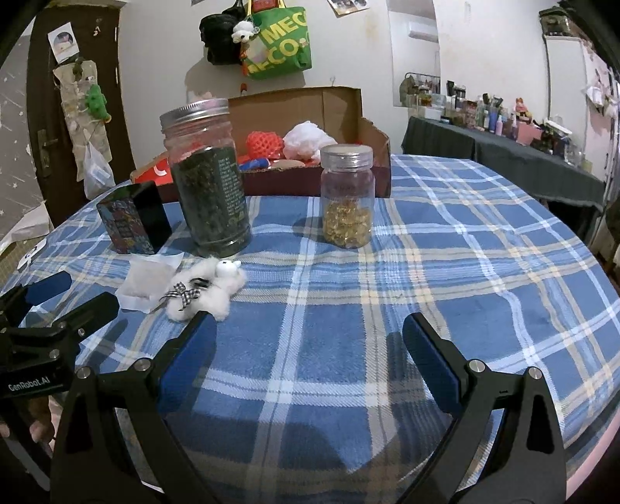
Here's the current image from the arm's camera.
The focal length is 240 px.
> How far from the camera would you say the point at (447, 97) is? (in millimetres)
926 mm
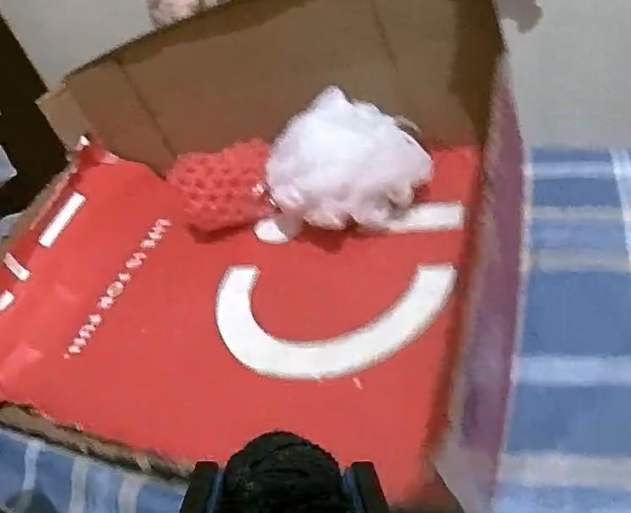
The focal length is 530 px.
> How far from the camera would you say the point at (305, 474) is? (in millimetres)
106 mm
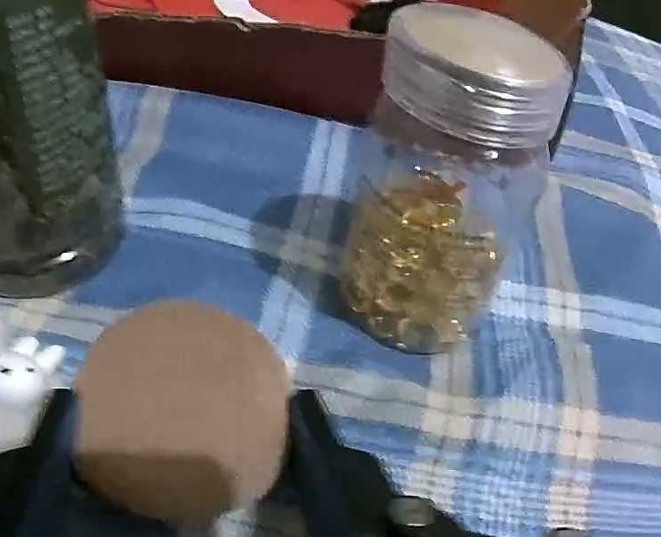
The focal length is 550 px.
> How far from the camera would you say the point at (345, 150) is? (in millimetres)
196 mm
